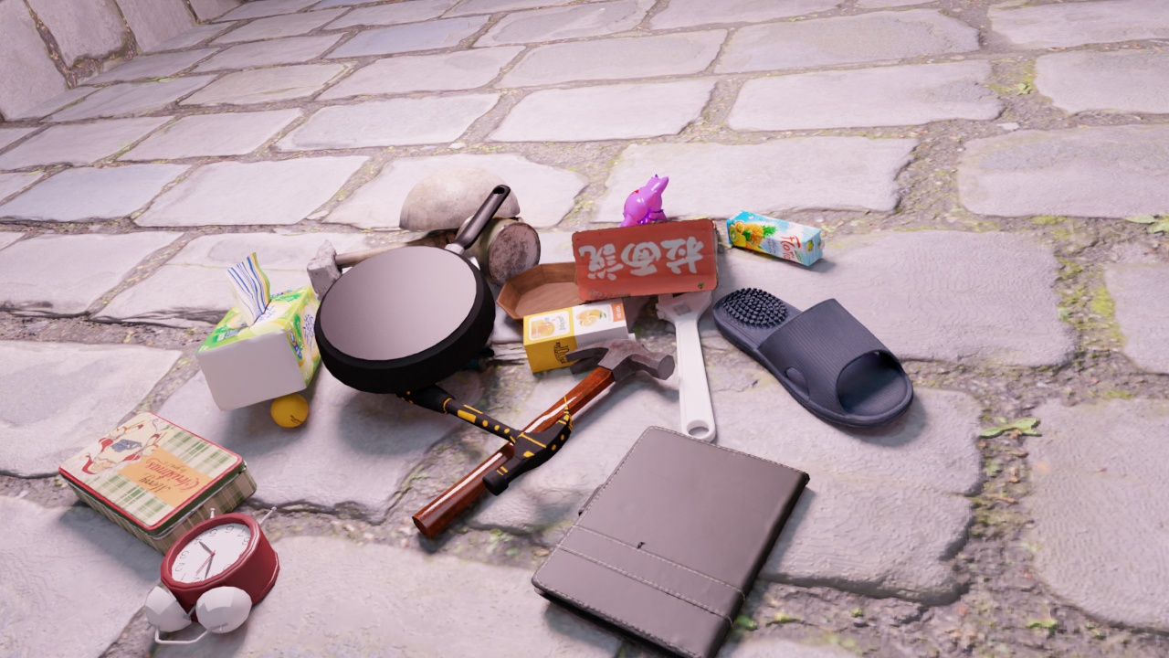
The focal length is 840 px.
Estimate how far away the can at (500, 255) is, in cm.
110.8
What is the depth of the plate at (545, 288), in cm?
104.9
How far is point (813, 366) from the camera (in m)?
0.810
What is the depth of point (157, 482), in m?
0.869
